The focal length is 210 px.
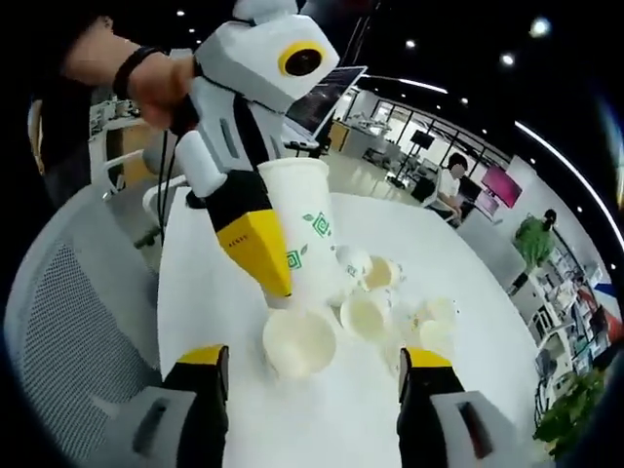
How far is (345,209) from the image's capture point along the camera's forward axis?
0.596 metres

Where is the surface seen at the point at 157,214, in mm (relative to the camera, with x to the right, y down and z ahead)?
(-562, -131, 578)

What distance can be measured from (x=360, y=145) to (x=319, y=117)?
453.8 centimetres

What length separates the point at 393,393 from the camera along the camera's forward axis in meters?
0.228

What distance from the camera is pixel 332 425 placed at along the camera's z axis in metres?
0.179

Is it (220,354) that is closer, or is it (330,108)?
(220,354)

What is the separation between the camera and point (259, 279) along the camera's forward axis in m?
0.102

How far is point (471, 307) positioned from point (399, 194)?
362.7 centimetres

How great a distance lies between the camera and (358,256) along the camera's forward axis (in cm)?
32.4

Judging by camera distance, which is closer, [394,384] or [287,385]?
[287,385]

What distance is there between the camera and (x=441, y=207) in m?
1.800

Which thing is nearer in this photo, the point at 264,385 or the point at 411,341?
the point at 264,385

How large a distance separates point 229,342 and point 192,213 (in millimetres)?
285

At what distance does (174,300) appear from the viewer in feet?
0.758

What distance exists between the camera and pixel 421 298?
0.403 m

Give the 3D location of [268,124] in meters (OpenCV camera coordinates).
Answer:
(-0.031, -0.088, 0.121)

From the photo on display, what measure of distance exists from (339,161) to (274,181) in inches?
167.52

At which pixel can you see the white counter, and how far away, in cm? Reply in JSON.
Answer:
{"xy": [214, 263], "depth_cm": 30.4}
